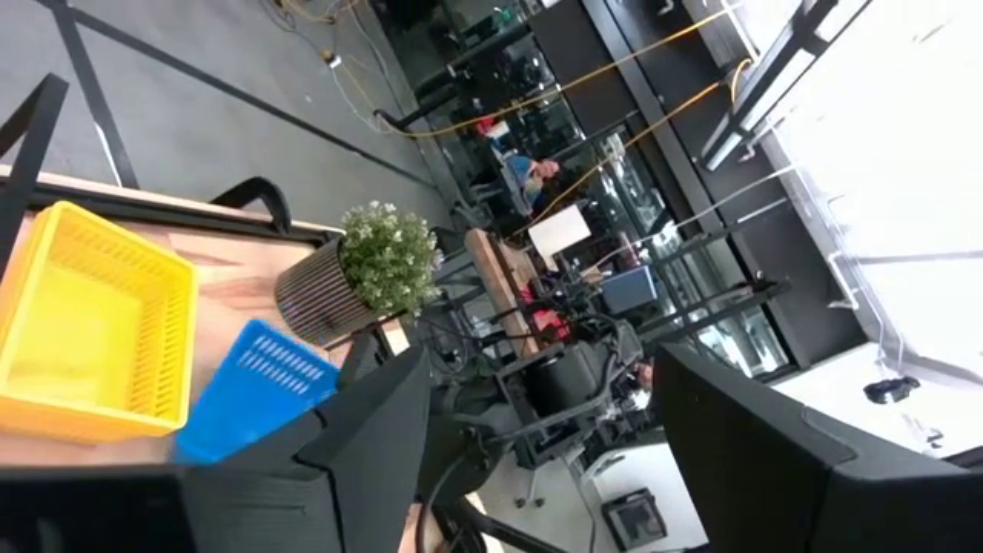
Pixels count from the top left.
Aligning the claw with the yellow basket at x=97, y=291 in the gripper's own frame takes 33.5 cm to the left and 8.8 cm down.
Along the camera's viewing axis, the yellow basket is 40.0 cm out.
